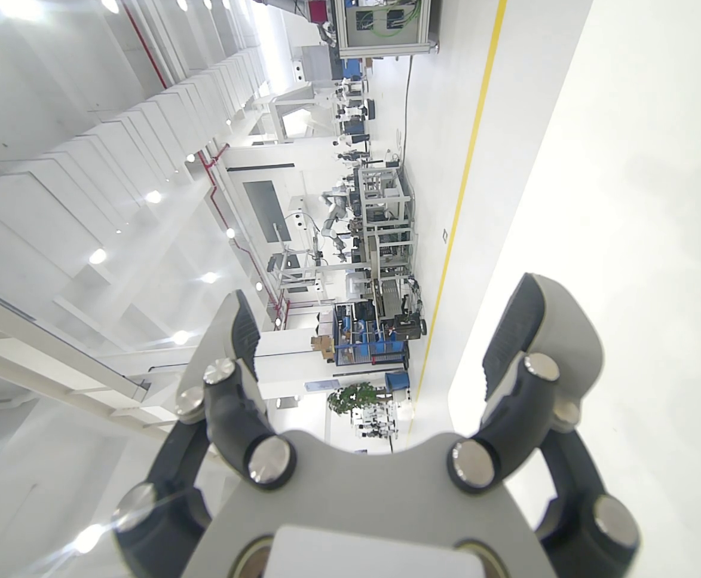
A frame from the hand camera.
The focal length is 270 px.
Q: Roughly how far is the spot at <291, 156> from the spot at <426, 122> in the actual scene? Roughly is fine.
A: 4.4 metres
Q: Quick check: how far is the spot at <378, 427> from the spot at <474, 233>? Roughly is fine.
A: 6.3 metres
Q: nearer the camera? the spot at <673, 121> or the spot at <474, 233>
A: The spot at <673, 121>
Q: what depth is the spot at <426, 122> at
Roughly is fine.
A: 2.9 metres
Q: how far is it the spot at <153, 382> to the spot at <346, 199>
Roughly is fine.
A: 4.9 metres
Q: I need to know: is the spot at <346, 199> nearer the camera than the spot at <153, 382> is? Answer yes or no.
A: Yes
